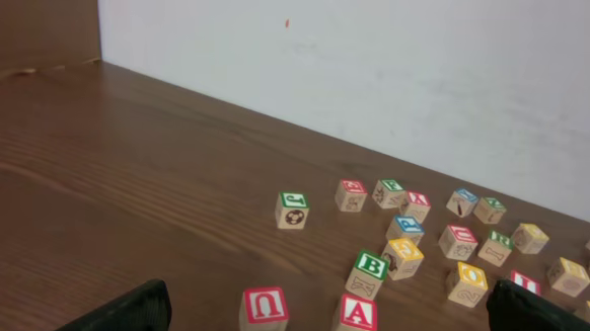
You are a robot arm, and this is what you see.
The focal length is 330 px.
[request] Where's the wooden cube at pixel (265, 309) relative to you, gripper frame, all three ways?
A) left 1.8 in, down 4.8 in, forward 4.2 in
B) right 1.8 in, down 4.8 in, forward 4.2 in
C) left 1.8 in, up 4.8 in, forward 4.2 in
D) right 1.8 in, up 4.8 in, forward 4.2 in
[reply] A) left 1.8 in, down 4.8 in, forward 4.2 in
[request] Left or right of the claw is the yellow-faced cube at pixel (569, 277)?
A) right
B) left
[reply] A) right
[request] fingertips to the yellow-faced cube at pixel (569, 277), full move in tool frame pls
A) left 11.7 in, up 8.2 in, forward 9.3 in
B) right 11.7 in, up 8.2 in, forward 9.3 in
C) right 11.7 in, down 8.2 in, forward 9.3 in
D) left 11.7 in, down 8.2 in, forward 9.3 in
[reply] C) right 11.7 in, down 8.2 in, forward 9.3 in
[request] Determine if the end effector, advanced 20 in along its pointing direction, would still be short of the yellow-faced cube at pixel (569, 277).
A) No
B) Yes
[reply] A) No
